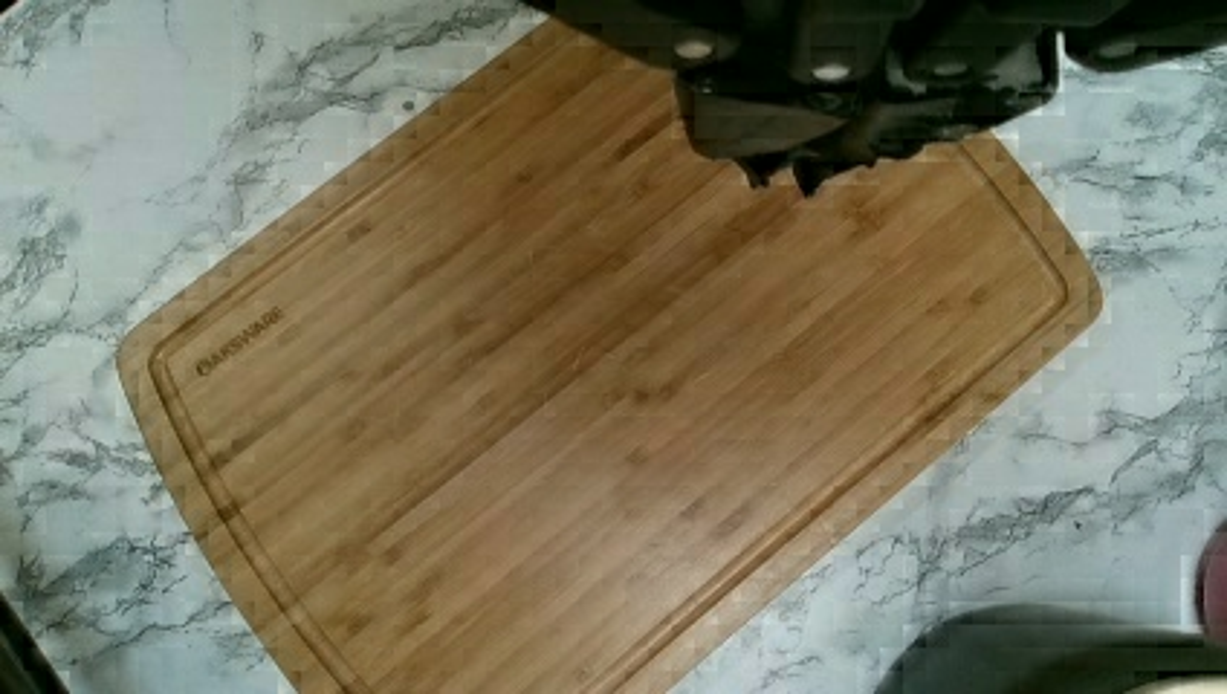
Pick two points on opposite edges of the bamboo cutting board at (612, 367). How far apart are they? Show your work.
Real span ≈ 29.5 cm
Edge pixels: (422, 114), (780, 591)
Span in pixels = √((780 − 422)² + (591 − 114)²) = 596 px
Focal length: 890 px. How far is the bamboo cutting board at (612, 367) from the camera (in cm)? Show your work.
Depth = focal length × real span / span in pixels = 890 × 29.5 / 596 = 44.1 cm
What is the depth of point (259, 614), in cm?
41.1
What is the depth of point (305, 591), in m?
0.412
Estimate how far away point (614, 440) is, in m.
0.420
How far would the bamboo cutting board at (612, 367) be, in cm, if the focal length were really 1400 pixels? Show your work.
Depth = focal length × real span / span in pixels = 1400 × 29.5 / 596 = 69.3 cm
